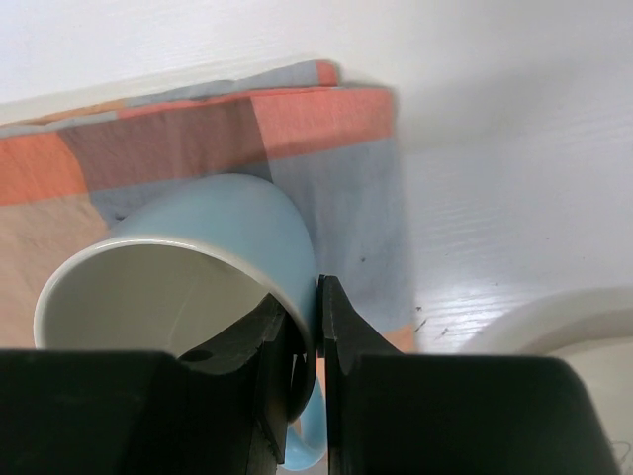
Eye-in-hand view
Compute the depth of point x=425, y=219 in camera coordinates. In mm, please. Number only. 211
Compute the depth of point x=213, y=47 in camera coordinates. In mm, please. Number only. 196
Compute the depth of point x=141, y=54 in camera coordinates. In mm, please. Number only. 199
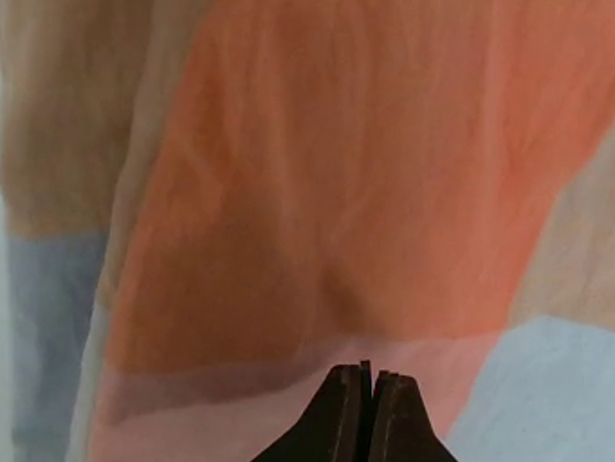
Compute the depth of point x=381, y=235 in camera coordinates. In mm, please. Number only. 153
Compute the depth of point x=518, y=322 in camera coordinates. In mm, please. Number only. 182
Compute the depth of point x=601, y=239 in camera coordinates. In mm, please. Number only. 178
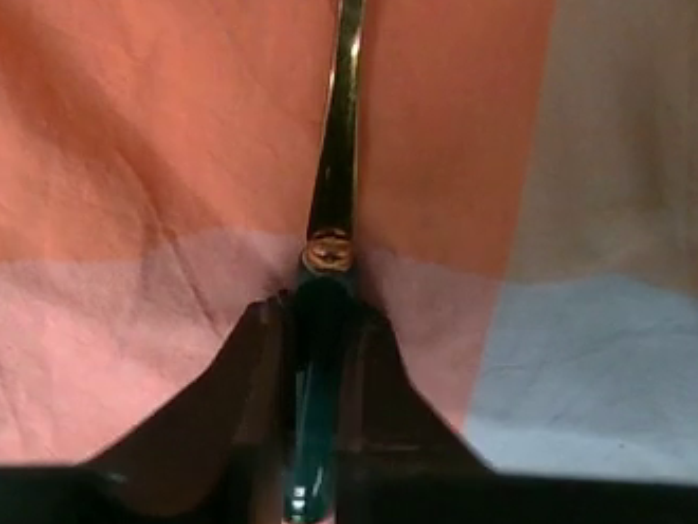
Compute the depth of point x=515, y=62 in camera coordinates. In mm, please. Number only. 108
Compute the depth of point x=318, y=267 in camera coordinates. In mm, please. Number only. 135
Compute the depth of point x=142, y=28 in camera coordinates. In mm, please. Number only. 108
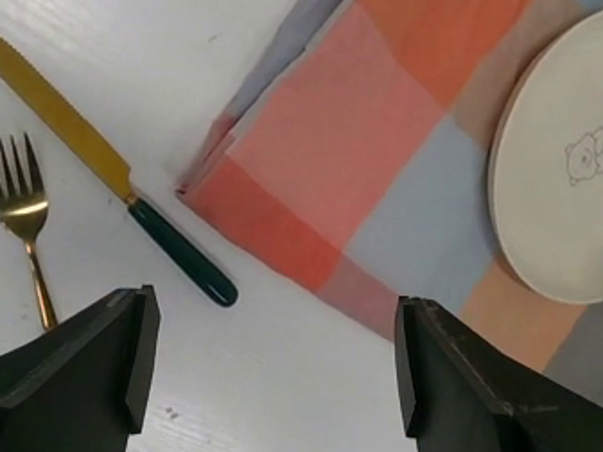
Compute the depth of point x=521, y=72 in camera coordinates. In mm, please. Number only. 432
Compute the depth of point x=582, y=239 in camera coordinates. In mm, please. Number only. 492
Compute the depth of point x=268, y=164 in camera coordinates. In mm, please. Number only. 372
